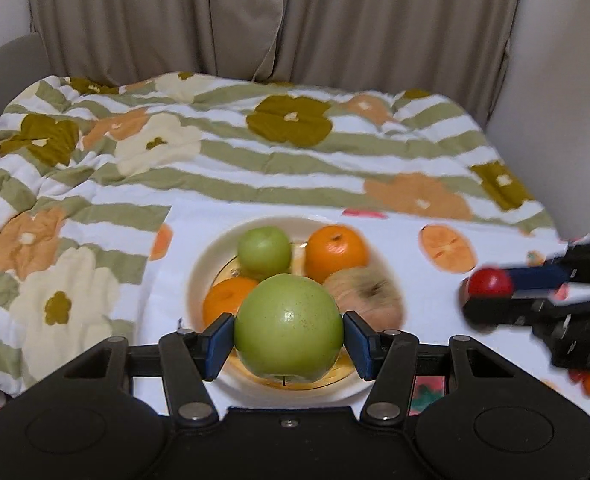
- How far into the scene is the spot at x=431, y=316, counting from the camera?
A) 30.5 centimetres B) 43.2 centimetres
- A
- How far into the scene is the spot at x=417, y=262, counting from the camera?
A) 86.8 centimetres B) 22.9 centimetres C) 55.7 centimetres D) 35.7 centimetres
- D
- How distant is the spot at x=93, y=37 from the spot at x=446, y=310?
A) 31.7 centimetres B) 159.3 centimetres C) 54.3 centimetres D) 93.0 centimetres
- B
